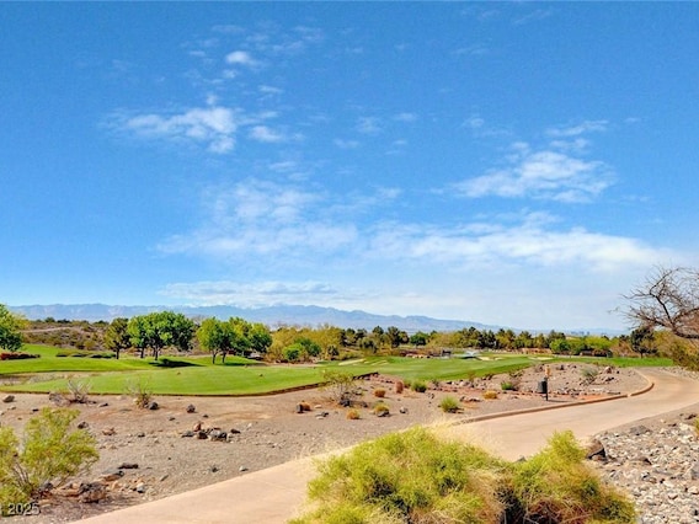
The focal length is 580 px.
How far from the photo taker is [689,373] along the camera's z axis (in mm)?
43643

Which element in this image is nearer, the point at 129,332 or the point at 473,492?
the point at 473,492

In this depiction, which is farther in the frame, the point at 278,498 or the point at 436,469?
the point at 278,498

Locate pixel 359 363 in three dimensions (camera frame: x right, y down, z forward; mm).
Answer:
(1210, 11631, 65672)

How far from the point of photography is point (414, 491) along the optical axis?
255 inches

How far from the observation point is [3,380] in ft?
140

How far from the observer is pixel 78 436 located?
11.4 metres

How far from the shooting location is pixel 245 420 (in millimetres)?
20820

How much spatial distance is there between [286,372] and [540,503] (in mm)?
32386

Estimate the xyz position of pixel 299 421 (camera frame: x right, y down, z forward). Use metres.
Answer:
(-1.80, 5.80, 20.93)

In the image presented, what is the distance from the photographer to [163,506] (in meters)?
9.82

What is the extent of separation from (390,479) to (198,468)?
773 centimetres

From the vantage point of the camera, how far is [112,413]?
894 inches

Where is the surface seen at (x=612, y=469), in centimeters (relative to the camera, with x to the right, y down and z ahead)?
(578, 457, 1251)

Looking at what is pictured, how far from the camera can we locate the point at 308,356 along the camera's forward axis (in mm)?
74907

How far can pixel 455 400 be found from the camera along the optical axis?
2503 centimetres

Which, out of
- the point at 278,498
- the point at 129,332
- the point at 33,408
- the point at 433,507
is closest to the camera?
the point at 433,507

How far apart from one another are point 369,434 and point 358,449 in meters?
11.2

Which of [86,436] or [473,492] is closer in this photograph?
[473,492]

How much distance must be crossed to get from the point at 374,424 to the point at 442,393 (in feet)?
36.8

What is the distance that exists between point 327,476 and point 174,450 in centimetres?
974

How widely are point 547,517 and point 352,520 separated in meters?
3.33

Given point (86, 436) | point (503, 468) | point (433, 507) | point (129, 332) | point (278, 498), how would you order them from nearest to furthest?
1. point (433, 507)
2. point (503, 468)
3. point (278, 498)
4. point (86, 436)
5. point (129, 332)
